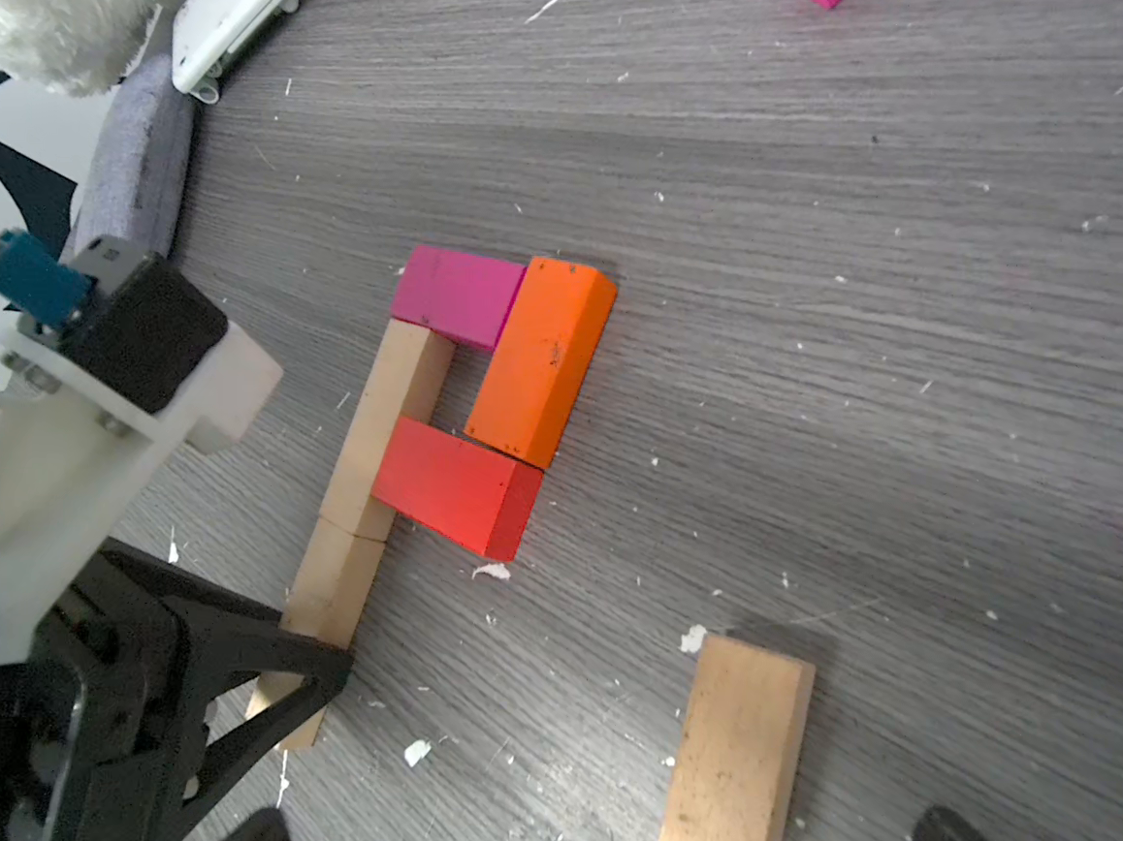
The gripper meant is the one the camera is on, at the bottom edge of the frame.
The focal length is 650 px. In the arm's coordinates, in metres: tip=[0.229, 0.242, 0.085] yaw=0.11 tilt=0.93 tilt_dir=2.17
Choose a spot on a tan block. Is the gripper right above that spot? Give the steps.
Tan block: pixel (740, 745)
Spot straight below the gripper: (759, 791)
Offset right in the image ≈ -0.004 m
Offset up in the image ≈ 0.009 m
Image right, in the arm's axes = (cos(yaw), sin(yaw)) = (cos(0.11), sin(0.11)) = (0.994, 0.110)
Image up, in the arm's axes = (-sin(yaw), cos(yaw)) = (-0.110, 0.994)
Move = offset right × image right + offset up × image up = -0.004 × (0.994, 0.110) + 0.009 × (-0.110, 0.994) = (-0.005, 0.009) m
Target = tip + move = (0.229, 0.242) + (-0.005, 0.009) = (0.224, 0.251) m
Distance to move = √((-0.005)² + 0.009²) = 0.010 m
Lined up (within 0.02 m)? 0.010 < 0.02, so yes
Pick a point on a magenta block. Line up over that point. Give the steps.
Magenta block: pixel (456, 294)
Spot straight below the gripper: (759, 791)
Offset right in the image ≈ -0.100 m
Offset up in the image ≈ 0.146 m
Image right, in the arm's axes = (cos(yaw), sin(yaw)) = (cos(0.11), sin(0.11)) = (0.994, 0.110)
Image up, in the arm's axes = (-sin(yaw), cos(yaw)) = (-0.110, 0.994)
Move = offset right × image right + offset up × image up = -0.100 × (0.994, 0.110) + 0.146 × (-0.110, 0.994) = (-0.115, 0.134) m
Target = tip + move = (0.229, 0.242) + (-0.115, 0.134) = (0.114, 0.376) m
Distance to move = √((-0.115)² + 0.134²) = 0.177 m
Lined up before the move (within 0.02 m)? 0.177 ≥ 0.02, so no
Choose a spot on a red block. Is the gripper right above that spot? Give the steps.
Red block: pixel (449, 482)
Spot straight below the gripper: (759, 791)
Offset right in the image ≈ -0.099 m
Offset up in the image ≈ 0.080 m
Image right, in the arm's axes = (cos(yaw), sin(yaw)) = (cos(0.11), sin(0.11)) = (0.994, 0.110)
Image up, in the arm's axes = (-sin(yaw), cos(yaw)) = (-0.110, 0.994)
Move = offset right × image right + offset up × image up = -0.099 × (0.994, 0.110) + 0.080 × (-0.110, 0.994) = (-0.107, 0.069) m
Target = tip + move = (0.229, 0.242) + (-0.107, 0.069) = (0.122, 0.311) m
Distance to move = √((-0.107)² + 0.069²) = 0.127 m
Lined up (within 0.02 m)? 0.127 ≥ 0.02, so no
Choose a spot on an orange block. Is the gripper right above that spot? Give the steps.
Orange block: pixel (565, 294)
Spot straight below the gripper: (759, 791)
Offset right in the image ≈ -0.053 m
Offset up in the image ≈ 0.131 m
Image right, in the arm's axes = (cos(yaw), sin(yaw)) = (cos(0.11), sin(0.11)) = (0.994, 0.110)
Image up, in the arm's axes = (-sin(yaw), cos(yaw)) = (-0.110, 0.994)
Move = offset right × image right + offset up × image up = -0.053 × (0.994, 0.110) + 0.131 × (-0.110, 0.994) = (-0.067, 0.124) m
Target = tip + move = (0.229, 0.242) + (-0.067, 0.124) = (0.162, 0.366) m
Distance to move = √((-0.067)² + 0.124²) = 0.141 m
Lined up (within 0.02 m)? 0.141 ≥ 0.02, so no
